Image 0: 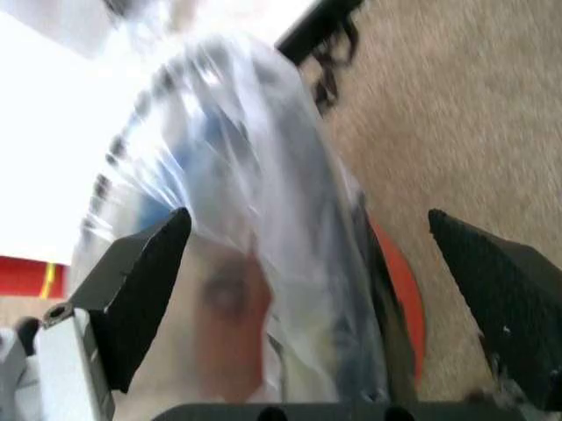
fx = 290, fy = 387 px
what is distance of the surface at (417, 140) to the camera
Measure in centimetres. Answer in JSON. {"result_cm": 33.9}
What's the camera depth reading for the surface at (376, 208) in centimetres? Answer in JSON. {"result_cm": 35.6}
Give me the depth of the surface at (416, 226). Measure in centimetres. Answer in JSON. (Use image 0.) {"result_cm": 32.4}
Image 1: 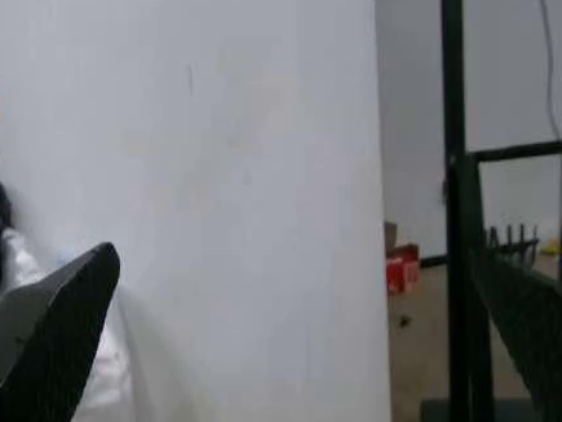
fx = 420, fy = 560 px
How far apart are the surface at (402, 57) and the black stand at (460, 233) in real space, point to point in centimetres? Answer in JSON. {"result_cm": 176.9}
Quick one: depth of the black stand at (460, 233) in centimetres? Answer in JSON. {"result_cm": 86.5}
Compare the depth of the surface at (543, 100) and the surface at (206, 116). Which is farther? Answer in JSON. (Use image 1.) {"result": "surface at (543, 100)"}
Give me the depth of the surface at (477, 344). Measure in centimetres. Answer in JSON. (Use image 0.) {"result_cm": 27.0}
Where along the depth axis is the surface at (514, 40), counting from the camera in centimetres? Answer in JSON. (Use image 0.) {"result_cm": 29.5}
